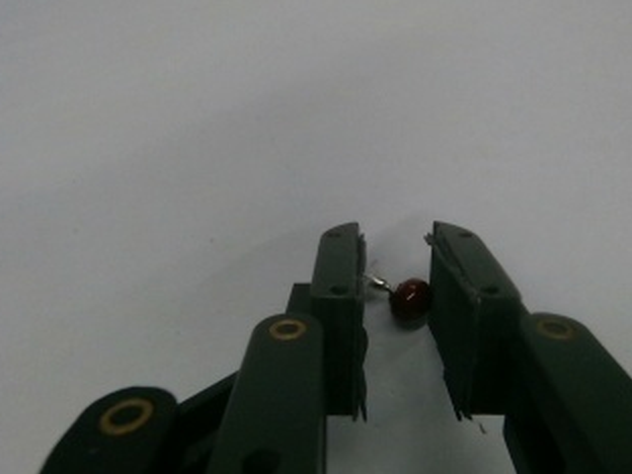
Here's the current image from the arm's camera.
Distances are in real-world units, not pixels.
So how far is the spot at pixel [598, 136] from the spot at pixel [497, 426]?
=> About 91mm, straight-line.
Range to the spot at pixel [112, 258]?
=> Its depth is about 123mm.
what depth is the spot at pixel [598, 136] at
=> The camera is 126mm from the spot at pixel [598, 136].
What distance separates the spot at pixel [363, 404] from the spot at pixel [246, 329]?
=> Around 34mm.
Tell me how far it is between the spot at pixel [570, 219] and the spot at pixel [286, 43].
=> approx 106mm
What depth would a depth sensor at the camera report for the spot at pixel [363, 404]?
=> It's roughly 102mm from the lens.
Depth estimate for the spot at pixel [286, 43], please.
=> Looks like 149mm.
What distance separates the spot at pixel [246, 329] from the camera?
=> 112mm or so.
